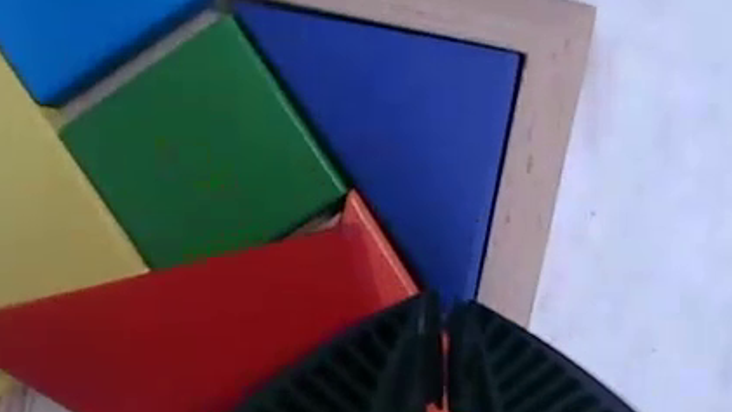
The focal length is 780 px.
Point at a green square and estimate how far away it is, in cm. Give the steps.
Location: (199, 141)
Endpoints: (117, 219), (289, 101)
Size in pixels = sqrt((289 - 117)^2 + (219 - 101)^2) = 209 px
Real size: about 3.5 cm
Distance = focal length * real size / size in pixels = 780 * 3.5 / 209 = 13.1 cm
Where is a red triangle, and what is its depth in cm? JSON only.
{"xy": [181, 341], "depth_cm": 12.4}
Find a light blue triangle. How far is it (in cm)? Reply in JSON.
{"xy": [59, 0], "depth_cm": 12.7}
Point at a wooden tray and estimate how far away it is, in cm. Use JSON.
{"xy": [548, 150], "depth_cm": 12.9}
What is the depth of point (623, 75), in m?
0.139
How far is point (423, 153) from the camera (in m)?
0.128
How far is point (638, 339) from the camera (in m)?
0.142
